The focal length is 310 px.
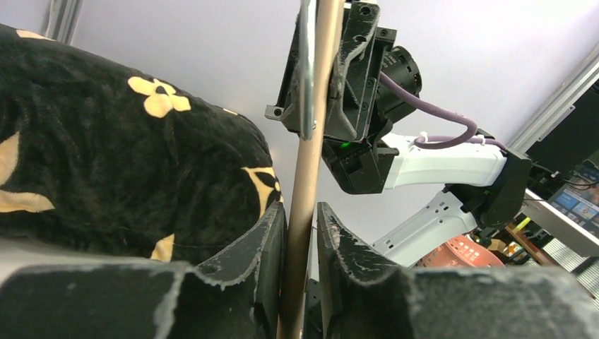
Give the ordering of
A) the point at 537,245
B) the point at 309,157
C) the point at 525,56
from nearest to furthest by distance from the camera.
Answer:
the point at 309,157 < the point at 525,56 < the point at 537,245

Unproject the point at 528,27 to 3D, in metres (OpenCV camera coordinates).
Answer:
(0.490, -0.311, 0.659)

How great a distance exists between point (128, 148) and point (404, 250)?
0.430m

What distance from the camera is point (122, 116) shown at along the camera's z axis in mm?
414

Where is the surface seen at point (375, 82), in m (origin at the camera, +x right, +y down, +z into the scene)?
(0.053, -0.065, 0.227)

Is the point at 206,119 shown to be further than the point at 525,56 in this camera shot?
No

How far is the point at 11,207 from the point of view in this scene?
1.153 ft

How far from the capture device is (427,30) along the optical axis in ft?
2.176

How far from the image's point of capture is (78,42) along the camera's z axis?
693mm

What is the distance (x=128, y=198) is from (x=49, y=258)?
124 millimetres

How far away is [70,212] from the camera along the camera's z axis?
15.23 inches

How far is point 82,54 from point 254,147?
295 mm

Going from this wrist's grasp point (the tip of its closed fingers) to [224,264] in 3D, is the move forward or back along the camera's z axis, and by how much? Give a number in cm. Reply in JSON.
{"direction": "back", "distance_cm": 7.4}

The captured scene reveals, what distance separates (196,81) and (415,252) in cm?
60.0

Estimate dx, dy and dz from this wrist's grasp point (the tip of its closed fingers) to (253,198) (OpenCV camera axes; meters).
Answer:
(-0.082, 0.029, 0.360)

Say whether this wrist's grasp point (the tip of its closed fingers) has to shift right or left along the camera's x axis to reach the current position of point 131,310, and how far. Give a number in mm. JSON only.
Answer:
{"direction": "left", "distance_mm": 16}

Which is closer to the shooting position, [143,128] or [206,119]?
[143,128]

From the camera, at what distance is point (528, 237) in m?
3.519

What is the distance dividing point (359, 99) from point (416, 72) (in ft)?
0.390

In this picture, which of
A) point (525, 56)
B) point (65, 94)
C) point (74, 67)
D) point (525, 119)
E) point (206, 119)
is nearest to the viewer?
point (65, 94)

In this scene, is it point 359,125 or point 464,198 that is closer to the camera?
point 359,125

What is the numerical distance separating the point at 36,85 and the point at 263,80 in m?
0.438

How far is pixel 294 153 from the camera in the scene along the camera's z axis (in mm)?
779

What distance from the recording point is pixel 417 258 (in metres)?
0.483

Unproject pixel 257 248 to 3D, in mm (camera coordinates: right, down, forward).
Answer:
(-14, 23, 89)

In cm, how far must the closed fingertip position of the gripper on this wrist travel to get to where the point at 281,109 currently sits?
10.5

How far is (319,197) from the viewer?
82.3 cm
